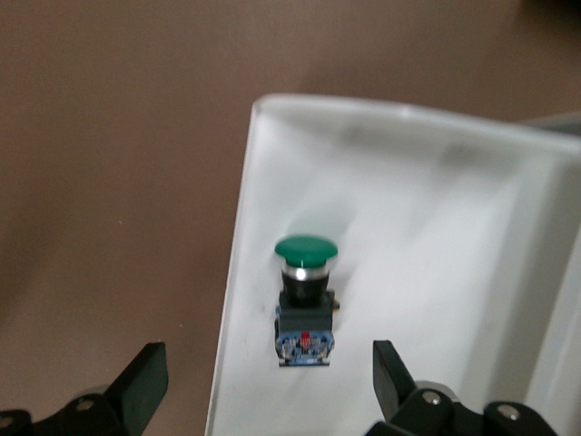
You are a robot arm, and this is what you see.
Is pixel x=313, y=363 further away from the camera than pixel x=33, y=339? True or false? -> False.
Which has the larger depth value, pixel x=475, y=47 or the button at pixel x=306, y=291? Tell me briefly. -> As for pixel x=475, y=47 and the button at pixel x=306, y=291, the farther away is pixel x=475, y=47.
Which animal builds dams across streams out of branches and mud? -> A beaver
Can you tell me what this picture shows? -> A push-button switch with a green top lies in a white tray on a brown surface, with two black gripper fingers reaching in from the bottom edge.
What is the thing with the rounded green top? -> A push-button switch
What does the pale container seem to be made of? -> It looks like it's made of smooth white plastic.
